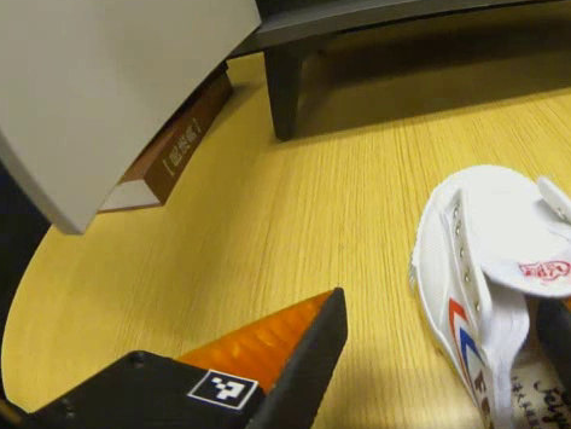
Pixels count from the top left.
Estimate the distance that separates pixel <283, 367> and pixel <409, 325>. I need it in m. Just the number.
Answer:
0.113
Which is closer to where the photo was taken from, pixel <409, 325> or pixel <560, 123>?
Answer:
pixel <409, 325>
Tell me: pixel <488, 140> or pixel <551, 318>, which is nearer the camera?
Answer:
pixel <551, 318>
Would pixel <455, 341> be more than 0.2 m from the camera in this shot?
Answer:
No.
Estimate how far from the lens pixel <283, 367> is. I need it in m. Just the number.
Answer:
0.114
